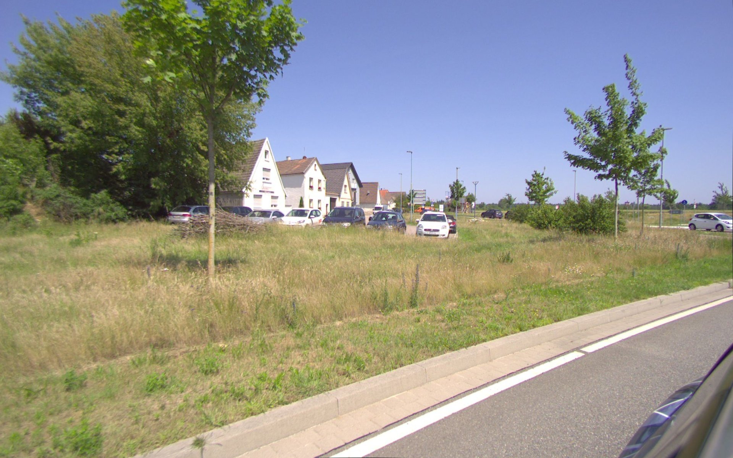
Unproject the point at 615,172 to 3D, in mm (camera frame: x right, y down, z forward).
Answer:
(10198, -2021, 15185)

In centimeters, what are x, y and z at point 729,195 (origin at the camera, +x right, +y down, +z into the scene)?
(5809, -446, 5987)

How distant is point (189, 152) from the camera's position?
871 inches

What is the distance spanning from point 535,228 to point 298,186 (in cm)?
3087

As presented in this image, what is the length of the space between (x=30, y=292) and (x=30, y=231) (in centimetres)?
1590

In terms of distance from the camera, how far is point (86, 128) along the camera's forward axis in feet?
74.5

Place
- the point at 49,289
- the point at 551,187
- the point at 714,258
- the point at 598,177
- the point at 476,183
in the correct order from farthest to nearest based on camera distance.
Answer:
the point at 476,183 → the point at 551,187 → the point at 598,177 → the point at 714,258 → the point at 49,289

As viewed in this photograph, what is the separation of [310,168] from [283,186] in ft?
27.7

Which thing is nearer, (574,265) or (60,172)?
(574,265)

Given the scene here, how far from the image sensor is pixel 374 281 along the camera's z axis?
6.91m

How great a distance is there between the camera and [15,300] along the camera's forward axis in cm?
442

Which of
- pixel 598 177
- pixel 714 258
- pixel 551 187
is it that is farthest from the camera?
pixel 551 187

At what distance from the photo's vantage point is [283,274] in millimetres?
6460

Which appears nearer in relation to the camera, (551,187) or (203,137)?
(203,137)

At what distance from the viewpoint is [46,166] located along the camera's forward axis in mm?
23737

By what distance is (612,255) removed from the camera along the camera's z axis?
38.3ft

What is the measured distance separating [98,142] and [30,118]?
21.3ft

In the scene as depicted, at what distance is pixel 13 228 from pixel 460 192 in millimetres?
47940

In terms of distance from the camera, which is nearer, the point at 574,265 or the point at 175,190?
the point at 574,265

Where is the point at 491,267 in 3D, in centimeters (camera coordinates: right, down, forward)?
(317, 101, 922)

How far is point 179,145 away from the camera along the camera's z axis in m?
22.6

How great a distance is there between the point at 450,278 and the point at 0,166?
23.0 metres

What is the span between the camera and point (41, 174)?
20.7 metres
